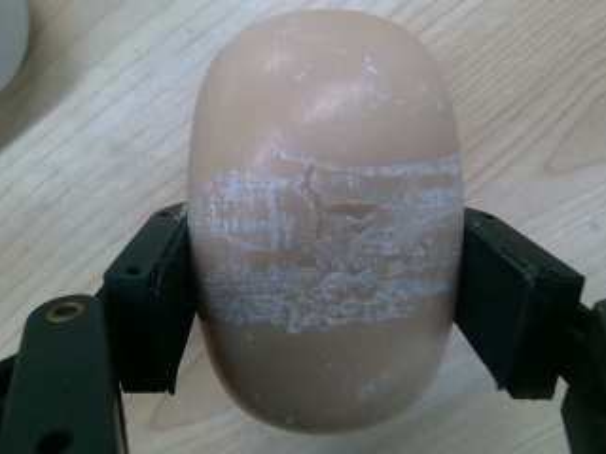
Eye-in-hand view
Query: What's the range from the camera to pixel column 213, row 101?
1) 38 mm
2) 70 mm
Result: 2
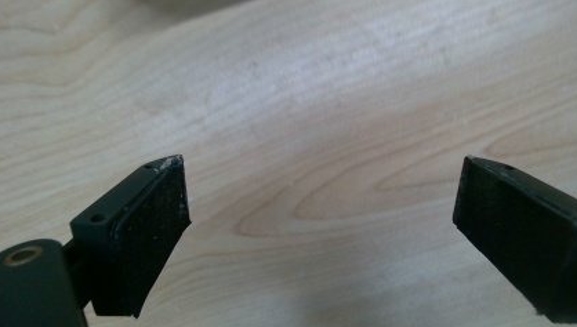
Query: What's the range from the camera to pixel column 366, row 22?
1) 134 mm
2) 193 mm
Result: 1
